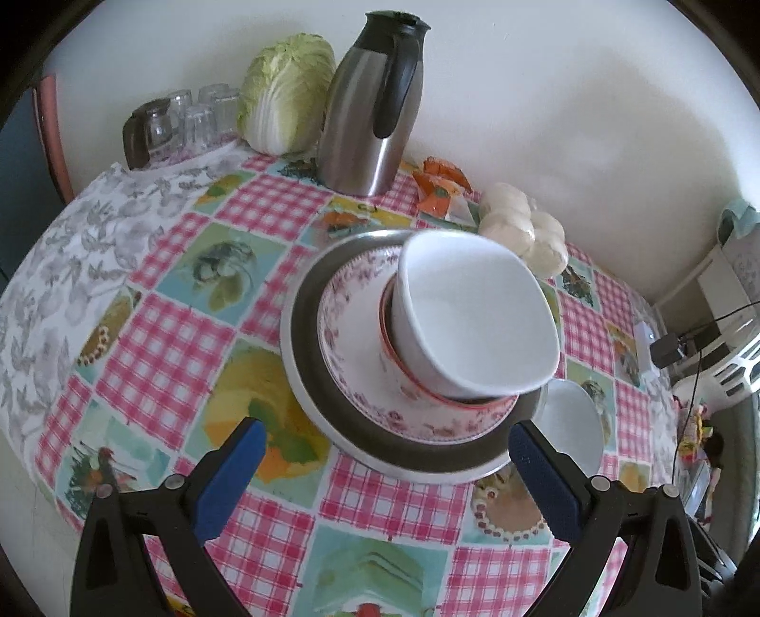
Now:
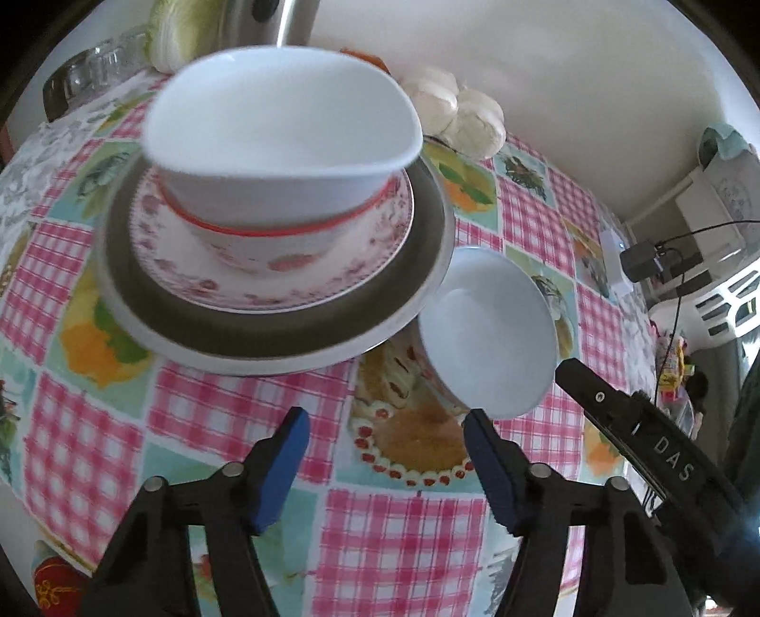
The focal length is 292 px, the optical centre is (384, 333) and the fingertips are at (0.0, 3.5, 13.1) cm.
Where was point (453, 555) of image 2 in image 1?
[528, 588]
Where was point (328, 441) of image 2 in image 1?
[458, 515]
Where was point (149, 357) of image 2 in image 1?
[320, 459]
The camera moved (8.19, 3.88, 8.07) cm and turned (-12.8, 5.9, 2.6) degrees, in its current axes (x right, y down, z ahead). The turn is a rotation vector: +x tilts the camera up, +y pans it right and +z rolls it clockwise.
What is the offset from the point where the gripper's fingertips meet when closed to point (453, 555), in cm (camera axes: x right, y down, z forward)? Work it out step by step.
Match in image 1: (528, 588)
Lens distortion: too large to triangulate
Depth: about 16.6 cm
Right of the camera: about 5.1 cm
Down from the camera: about 16.4 cm
Offset = (right, down, depth) - fingertips = (5.1, 16.4, 16.6) - (0.0, 3.5, 13.1) = (5.1, 12.9, 3.5) cm
Would closing now pinch that exact spot? no
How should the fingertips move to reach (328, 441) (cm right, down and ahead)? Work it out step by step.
Match in image 1: (458, 515)
Lens distortion: too large to triangulate
Depth: about 17.1 cm
Right of the camera: about -3.5 cm
Down from the camera: about 6.7 cm
Offset = (right, down, depth) - fingertips = (-3.5, 6.7, 17.1) - (0.0, 3.5, 13.1) = (-3.5, 3.2, 4.0) cm
Would closing now pinch that exact spot? no
